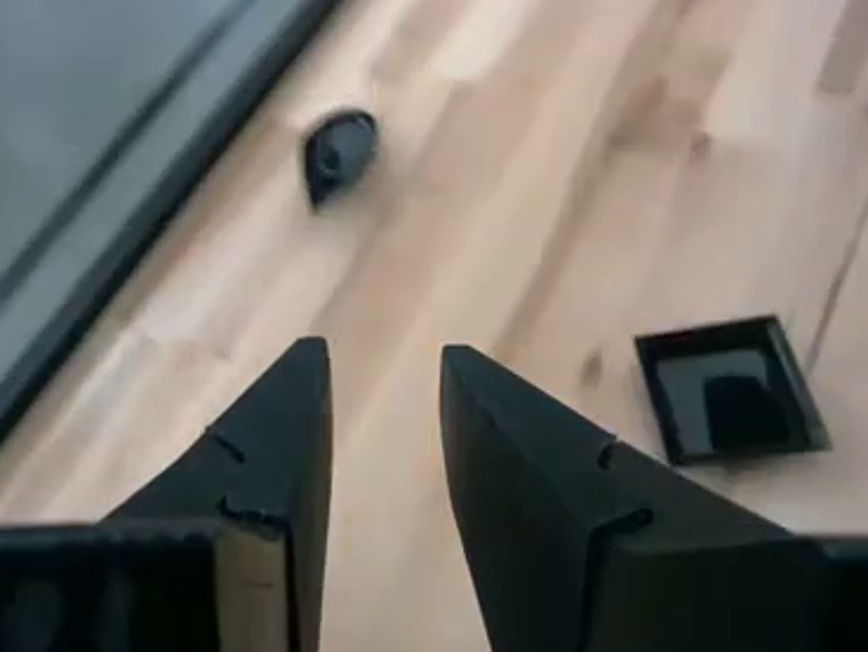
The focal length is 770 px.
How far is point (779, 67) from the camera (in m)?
0.424
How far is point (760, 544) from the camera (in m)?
0.041
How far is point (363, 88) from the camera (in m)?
0.521
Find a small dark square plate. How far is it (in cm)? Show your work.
Pixel: (730, 398)
Opposite edges: (653, 405), (804, 380)
Size in pixels = √((804 - 653)² + (405 - 380)²) = 153 px
True size ≈ 6.2 cm
Depth = focal length × true size / size in pixels = 770 × 6.2 / 153 = 31.2 cm
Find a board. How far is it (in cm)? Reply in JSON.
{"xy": [695, 45], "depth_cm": 45.1}
